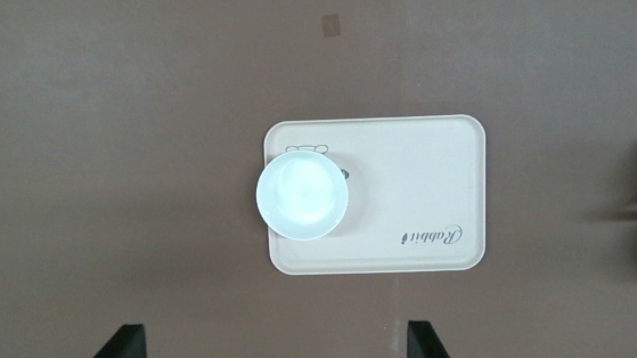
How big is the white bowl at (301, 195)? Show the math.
Real size ≈ 12.0 cm
Edge pixels: (256, 195), (348, 195)
Apparent size = 348 - 256 = 92 px
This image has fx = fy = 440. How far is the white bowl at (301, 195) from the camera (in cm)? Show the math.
Depth = focal length · real size / apparent size = 440 · 12.0 / 92 = 57.4 cm
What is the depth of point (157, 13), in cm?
61.0
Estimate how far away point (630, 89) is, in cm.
59.8
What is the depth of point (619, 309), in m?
0.631
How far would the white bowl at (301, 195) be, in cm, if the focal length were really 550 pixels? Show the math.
Depth = focal length · real size / apparent size = 550 · 12.0 / 92 = 71.7 cm
